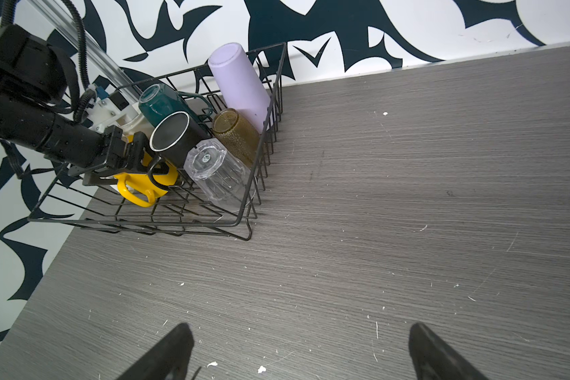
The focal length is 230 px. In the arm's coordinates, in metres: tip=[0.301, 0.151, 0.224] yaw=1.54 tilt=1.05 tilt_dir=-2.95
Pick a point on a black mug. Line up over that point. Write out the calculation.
Black mug: pixel (177, 134)
Where the gripper would land: (370, 346)
Gap right in the image: about -0.244 m
Gap up in the image: about 0.265 m
Image right, in the arm's axes = (cos(yaw), sin(yaw)) = (cos(1.54), sin(1.54)) = (0.031, 1.000)
Image up, in the arm's axes = (-sin(yaw), cos(yaw)) = (-1.000, 0.031)
Move = gap right * image right + gap up * image up = -0.244 * (0.031, 1.000) + 0.265 * (-1.000, 0.031) = (-0.273, -0.236) m
Goal = tip + move = (0.301, 0.151) + (-0.273, -0.236) = (0.028, -0.085) m
Distance to move = sqrt((-0.273)^2 + (-0.236)^2) = 0.361 m
Already lined up (within 0.02 m)? 0.361 >= 0.02, so no
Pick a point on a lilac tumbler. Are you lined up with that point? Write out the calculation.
Lilac tumbler: pixel (245, 94)
Where the gripper would land: (370, 346)
Gap right in the image: about -0.148 m
Gap up in the image: about 0.340 m
Image right, in the arm's axes = (cos(yaw), sin(yaw)) = (cos(1.54), sin(1.54)) = (0.031, 1.000)
Image up, in the arm's axes = (-sin(yaw), cos(yaw)) = (-1.000, 0.031)
Move = gap right * image right + gap up * image up = -0.148 * (0.031, 1.000) + 0.340 * (-1.000, 0.031) = (-0.345, -0.137) m
Goal = tip + move = (0.301, 0.151) + (-0.345, -0.137) = (-0.044, 0.014) m
Distance to move = sqrt((-0.345)^2 + (-0.137)^2) = 0.371 m
Lined up (within 0.02 m)? 0.371 >= 0.02, so no
